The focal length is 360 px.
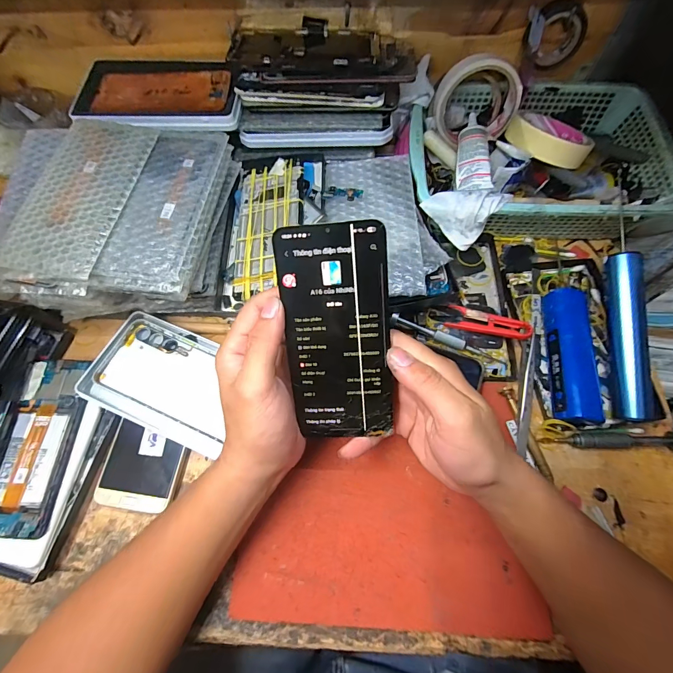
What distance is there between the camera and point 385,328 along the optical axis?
0.819ft

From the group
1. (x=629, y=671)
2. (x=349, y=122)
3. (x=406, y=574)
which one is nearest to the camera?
(x=629, y=671)

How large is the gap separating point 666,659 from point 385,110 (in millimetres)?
496

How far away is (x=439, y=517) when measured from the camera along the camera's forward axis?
311 millimetres

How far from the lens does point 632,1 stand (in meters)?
0.343

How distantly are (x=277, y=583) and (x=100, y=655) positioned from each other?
0.401 feet

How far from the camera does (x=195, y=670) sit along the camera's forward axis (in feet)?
1.158

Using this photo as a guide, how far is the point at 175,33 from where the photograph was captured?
0.390m

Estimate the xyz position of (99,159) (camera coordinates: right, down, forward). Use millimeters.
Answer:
(-217, -163, 326)

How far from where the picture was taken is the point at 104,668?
222 mm

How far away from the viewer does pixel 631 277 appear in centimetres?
32.7

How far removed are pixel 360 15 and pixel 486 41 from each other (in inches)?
5.48

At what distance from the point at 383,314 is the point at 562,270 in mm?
267

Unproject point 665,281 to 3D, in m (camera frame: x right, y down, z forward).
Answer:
(0.299, -0.050, 0.323)

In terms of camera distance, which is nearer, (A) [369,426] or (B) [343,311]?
(B) [343,311]

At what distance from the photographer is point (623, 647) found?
8.78 inches

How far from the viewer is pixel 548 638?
0.275 m

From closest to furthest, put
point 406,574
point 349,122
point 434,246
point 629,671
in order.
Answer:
point 629,671, point 406,574, point 434,246, point 349,122

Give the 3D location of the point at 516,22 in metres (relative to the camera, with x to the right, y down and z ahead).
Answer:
(0.184, -0.321, 0.363)

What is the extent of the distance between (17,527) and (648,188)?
0.690m

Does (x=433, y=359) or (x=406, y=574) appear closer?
(x=433, y=359)

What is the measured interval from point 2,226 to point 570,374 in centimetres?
51.9

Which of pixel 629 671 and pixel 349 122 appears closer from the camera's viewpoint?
pixel 629 671
